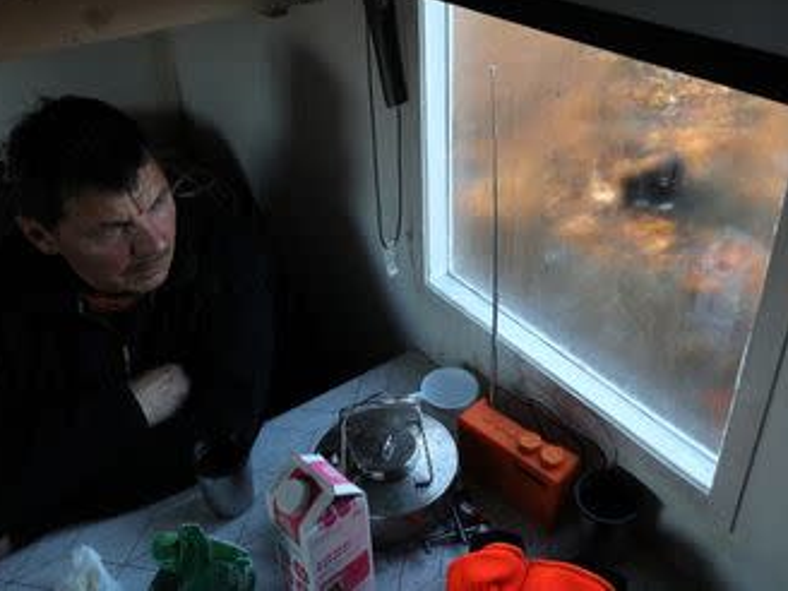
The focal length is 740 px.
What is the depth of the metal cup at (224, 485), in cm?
106.5
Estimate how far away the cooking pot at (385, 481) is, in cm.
103.3
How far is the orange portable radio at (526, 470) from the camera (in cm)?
106.7
